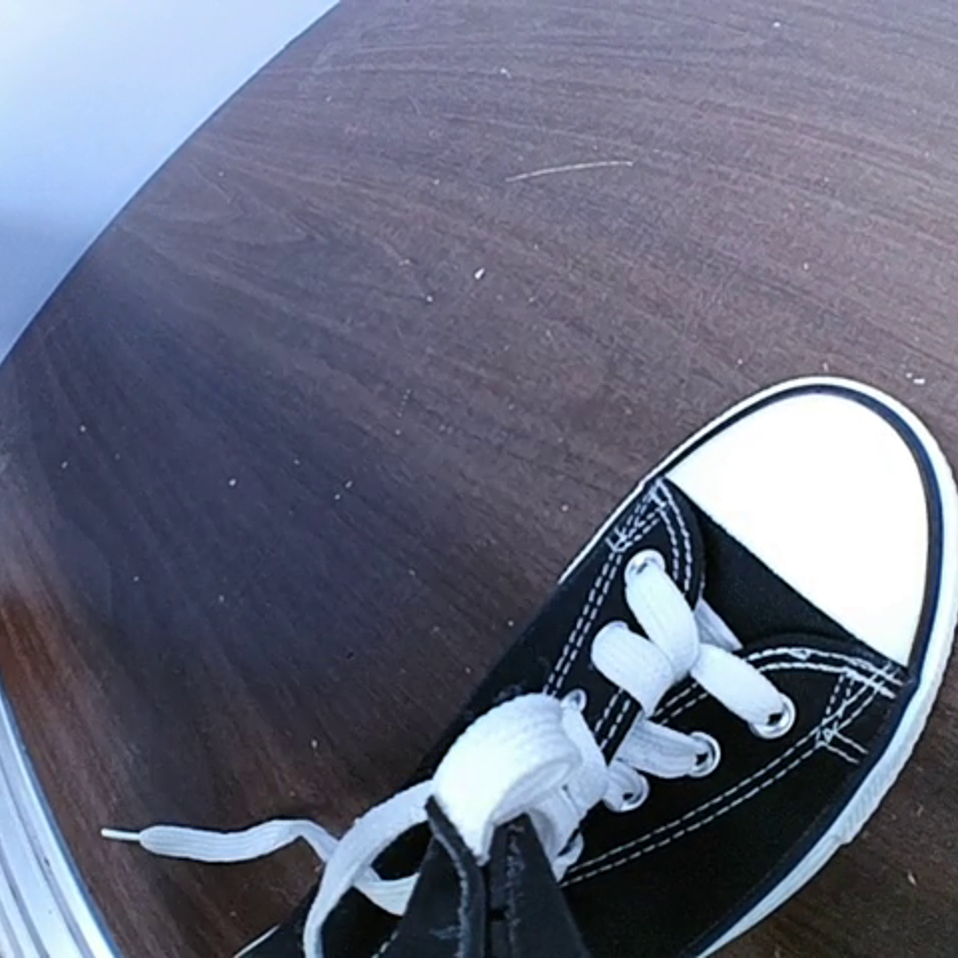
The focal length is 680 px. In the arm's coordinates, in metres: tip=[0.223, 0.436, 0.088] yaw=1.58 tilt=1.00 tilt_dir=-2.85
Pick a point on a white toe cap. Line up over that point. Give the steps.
White toe cap: pixel (827, 501)
Spot straight below the gripper: (571, 833)
Error right in the picture: about 0.063 m
Error up in the picture: about 0.060 m
Picture right, in the arm's axes = (cos(yaw), sin(yaw)) = (cos(1.58), sin(1.58)) = (-0.009, 1.000)
Picture up, in the arm's axes = (-sin(yaw), cos(yaw)) = (-1.000, -0.009)
Move = error right * picture right + error up * picture up = 0.063 * (-0.009, 1.000) + 0.060 * (-1.000, -0.009) = (-0.061, 0.062) m
Goal = tip + move = (0.223, 0.436) + (-0.061, 0.062) = (0.162, 0.498) m
Length of the move = sqrt((-0.061)^2 + 0.062^2) = 0.087 m
Lined up already (within 0.02 m)? 0.087 >= 0.02, so no
